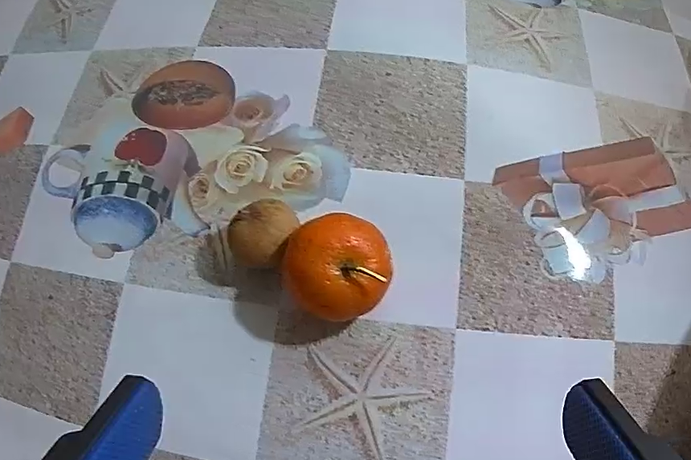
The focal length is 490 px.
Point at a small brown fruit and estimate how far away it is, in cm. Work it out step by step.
Position in the image: (263, 231)
Edges: (240, 268), (277, 199)
Span in pixels = √((277 - 240)² + (268 - 199)²) = 78 px
True span ≈ 2.8 cm
Depth = focal length · true span / span in pixels = 490 · 2.8 / 78 = 17.6 cm
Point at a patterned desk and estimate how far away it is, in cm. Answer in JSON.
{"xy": [431, 33], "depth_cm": 22.9}
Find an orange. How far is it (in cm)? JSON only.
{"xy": [338, 266], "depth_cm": 15.9}
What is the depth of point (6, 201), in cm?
20.1
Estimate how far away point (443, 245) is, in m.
0.192
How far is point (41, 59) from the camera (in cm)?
23.2
